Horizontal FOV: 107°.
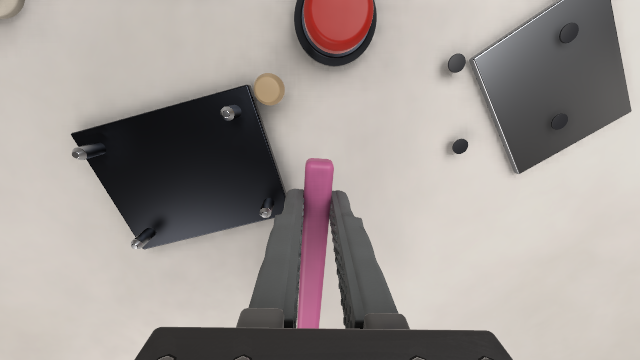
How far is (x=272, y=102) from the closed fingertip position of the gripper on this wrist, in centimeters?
9.5

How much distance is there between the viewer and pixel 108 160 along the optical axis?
24.1cm

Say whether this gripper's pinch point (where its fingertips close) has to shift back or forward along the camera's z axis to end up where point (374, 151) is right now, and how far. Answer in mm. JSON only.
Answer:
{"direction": "forward", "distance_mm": 91}

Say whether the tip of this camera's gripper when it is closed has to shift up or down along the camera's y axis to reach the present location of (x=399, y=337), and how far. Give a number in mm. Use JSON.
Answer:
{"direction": "down", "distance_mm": 22}

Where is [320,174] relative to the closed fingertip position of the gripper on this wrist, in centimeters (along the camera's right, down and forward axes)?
(0.3, -1.8, -2.1)

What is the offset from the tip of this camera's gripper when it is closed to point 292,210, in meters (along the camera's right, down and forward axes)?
(-0.013, 0.002, -0.035)

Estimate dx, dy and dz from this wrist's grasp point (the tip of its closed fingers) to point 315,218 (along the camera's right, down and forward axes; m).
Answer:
(-0.001, 0.011, -0.010)

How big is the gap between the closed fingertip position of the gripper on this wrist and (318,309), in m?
0.088

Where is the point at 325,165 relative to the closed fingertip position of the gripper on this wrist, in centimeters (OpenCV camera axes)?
(0.6, -2.3, -2.2)

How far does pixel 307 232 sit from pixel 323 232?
0.035ft

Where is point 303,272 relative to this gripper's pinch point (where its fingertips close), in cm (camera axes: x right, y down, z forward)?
(-0.9, 5.2, 0.5)

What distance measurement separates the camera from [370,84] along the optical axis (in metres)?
0.235

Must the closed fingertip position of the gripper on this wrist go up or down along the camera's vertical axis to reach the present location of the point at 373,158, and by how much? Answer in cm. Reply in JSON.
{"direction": "up", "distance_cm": 3.8}

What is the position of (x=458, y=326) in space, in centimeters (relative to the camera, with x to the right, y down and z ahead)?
(20.7, 21.9, 35.9)

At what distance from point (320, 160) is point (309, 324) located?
133 millimetres

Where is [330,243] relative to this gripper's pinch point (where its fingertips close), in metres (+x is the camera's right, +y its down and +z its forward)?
(0.015, 0.065, 0.131)

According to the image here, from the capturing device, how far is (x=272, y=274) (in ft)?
0.282

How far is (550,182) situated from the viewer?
279 millimetres

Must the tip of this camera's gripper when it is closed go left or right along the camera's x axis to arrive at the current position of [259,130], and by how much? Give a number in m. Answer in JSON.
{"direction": "left", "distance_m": 0.057}

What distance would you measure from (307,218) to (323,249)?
0.027m
